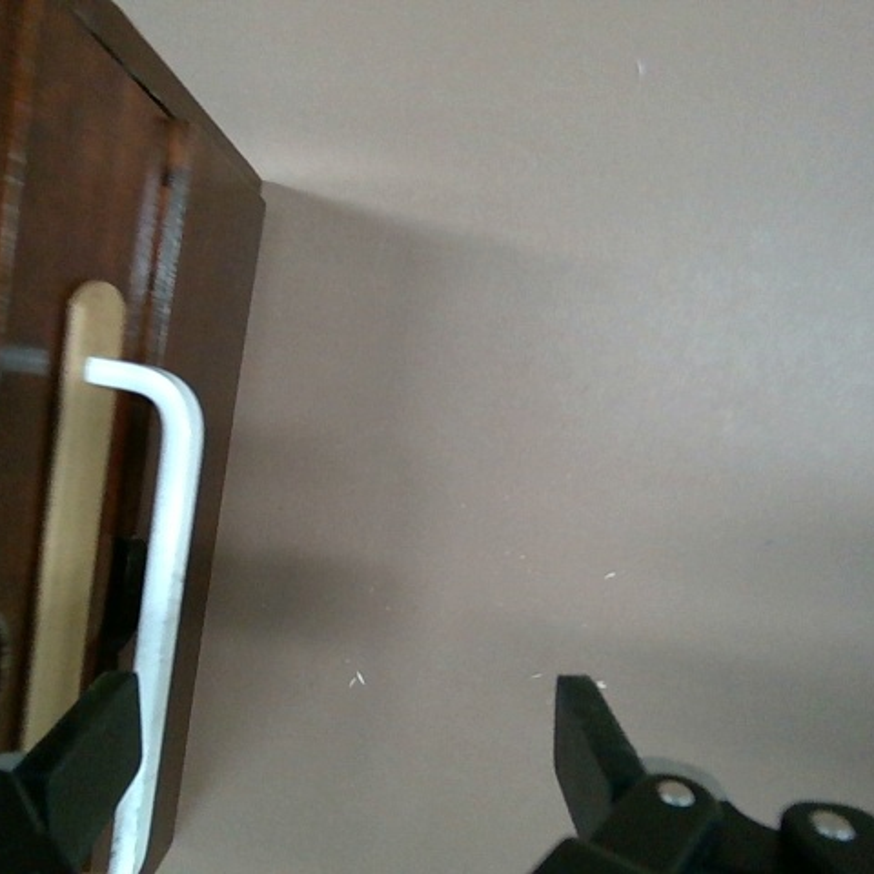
In gripper-forward terms, how far away is the white handle from the tips?
1: 0.8 centimeters
2: 2.2 centimeters
3: 3.6 centimeters
4: 1.3 centimeters
-> 3
camera image wise should i go up or down to be aiming at the white handle
1: down
2: up
-> 2
Measure the sideways offset of the white handle from the jaws.
1: left 4.8 centimeters
2: right 4.8 centimeters
-> 1
